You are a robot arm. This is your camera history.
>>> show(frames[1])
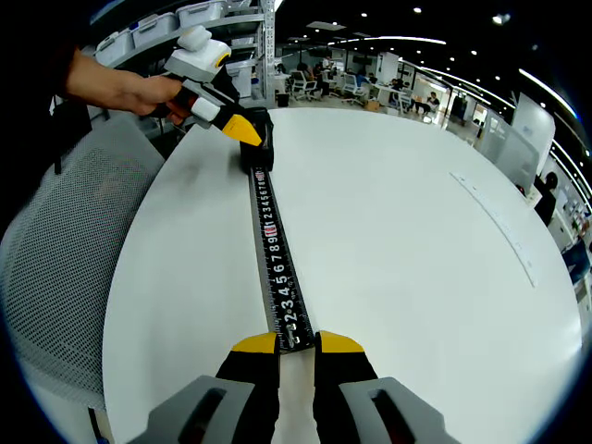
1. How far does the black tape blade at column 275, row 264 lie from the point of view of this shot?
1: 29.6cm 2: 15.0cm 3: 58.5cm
2
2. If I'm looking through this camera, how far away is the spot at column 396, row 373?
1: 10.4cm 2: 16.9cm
1
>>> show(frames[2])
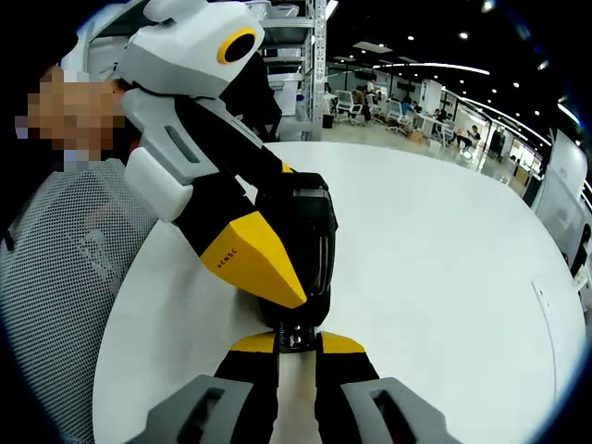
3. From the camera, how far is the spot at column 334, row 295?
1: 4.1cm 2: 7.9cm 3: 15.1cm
3
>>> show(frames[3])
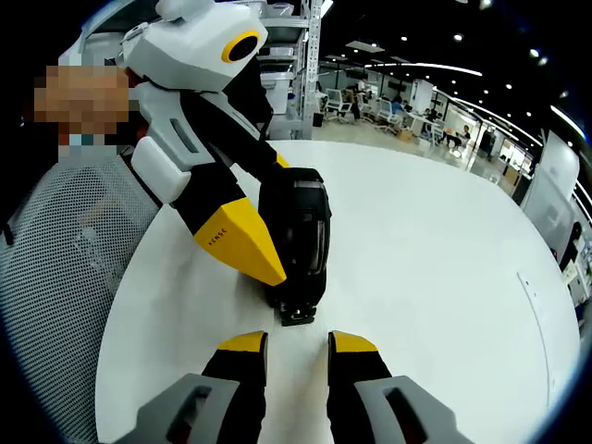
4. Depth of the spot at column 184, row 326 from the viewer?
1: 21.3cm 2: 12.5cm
2
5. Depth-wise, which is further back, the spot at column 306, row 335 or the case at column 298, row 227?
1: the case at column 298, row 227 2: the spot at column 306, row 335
2
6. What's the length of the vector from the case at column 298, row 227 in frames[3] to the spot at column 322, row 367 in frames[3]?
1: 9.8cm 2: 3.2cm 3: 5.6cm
1
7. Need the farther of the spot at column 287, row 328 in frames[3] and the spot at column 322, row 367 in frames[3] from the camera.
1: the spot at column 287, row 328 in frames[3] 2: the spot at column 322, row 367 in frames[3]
1
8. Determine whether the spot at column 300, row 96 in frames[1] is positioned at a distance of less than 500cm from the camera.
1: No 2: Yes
2
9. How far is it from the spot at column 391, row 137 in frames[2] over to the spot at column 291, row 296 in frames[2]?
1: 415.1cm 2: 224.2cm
1
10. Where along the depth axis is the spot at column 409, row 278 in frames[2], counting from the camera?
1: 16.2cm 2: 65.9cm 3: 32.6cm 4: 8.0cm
1
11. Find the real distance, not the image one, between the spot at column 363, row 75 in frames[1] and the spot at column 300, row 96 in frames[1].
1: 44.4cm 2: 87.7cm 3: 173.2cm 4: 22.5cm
3
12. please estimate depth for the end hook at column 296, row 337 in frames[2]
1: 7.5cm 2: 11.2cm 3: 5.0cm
2
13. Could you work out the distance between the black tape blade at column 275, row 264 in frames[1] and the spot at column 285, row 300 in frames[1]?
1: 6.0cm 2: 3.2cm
2
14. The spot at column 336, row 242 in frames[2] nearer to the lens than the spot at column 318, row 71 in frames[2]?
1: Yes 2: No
1
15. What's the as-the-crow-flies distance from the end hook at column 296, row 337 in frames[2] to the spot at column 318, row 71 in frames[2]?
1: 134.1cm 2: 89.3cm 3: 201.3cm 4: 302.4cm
2
